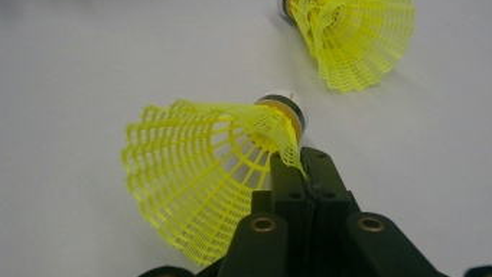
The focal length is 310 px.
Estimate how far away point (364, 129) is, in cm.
18.2
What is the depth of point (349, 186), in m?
0.155
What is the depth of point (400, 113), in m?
0.194
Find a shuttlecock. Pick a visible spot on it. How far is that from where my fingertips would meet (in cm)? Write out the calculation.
Where the fingertips would meet: pixel (295, 171), depth ≈ 11.2 cm
Shuttlecock: pixel (352, 15), depth ≈ 21.2 cm
Ahead = object depth − fingertip depth = 21.2 − 11.2 = 10.0 cm
Right of the fingertips ≈ 4.7 cm
Down from the fingertips ≈ -10.0 cm
Distance = √(ahead² + right² + down²) = √(10.0² + 4.7² + (-10.0)²) = 14.9 cm
